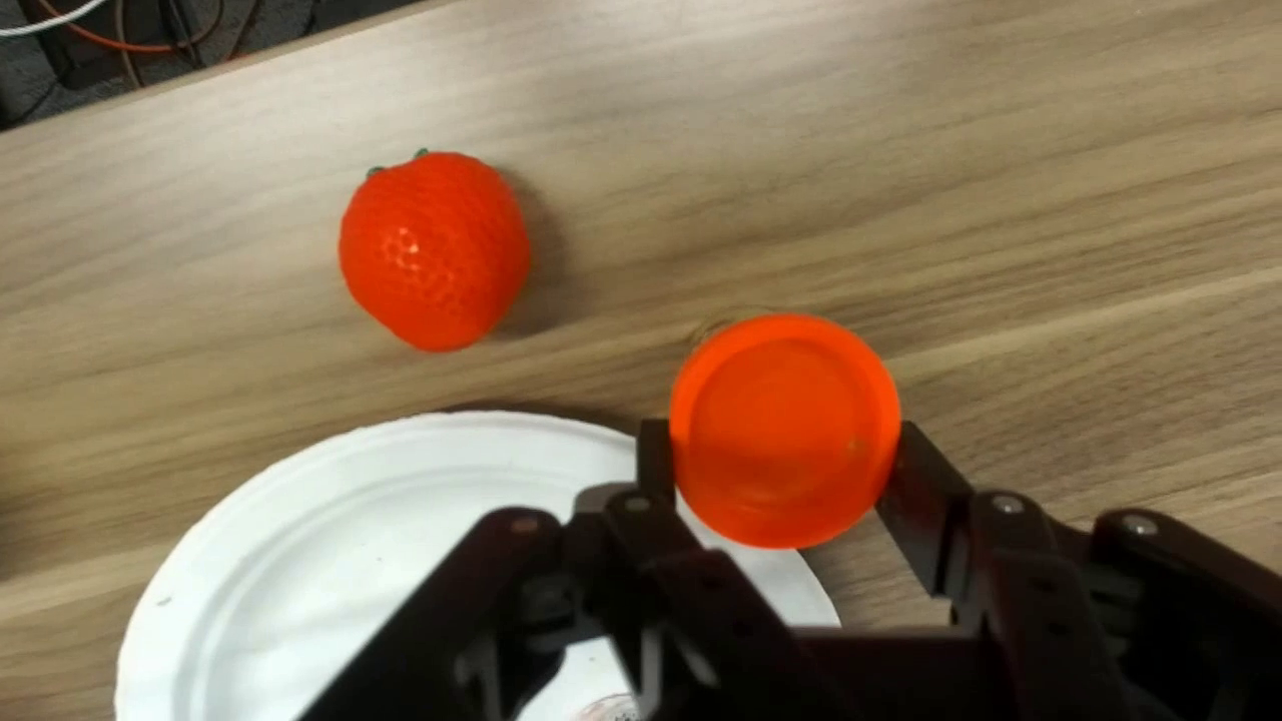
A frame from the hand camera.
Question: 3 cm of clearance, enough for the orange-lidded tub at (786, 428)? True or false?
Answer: False.

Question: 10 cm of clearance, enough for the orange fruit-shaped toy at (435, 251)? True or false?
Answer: True.

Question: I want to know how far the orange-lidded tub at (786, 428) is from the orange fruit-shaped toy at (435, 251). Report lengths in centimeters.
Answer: About 8.5 cm.

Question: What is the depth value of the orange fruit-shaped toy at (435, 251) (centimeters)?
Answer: About 15.8 cm.

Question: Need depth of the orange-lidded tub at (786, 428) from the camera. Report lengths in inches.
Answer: About 6.3 in.

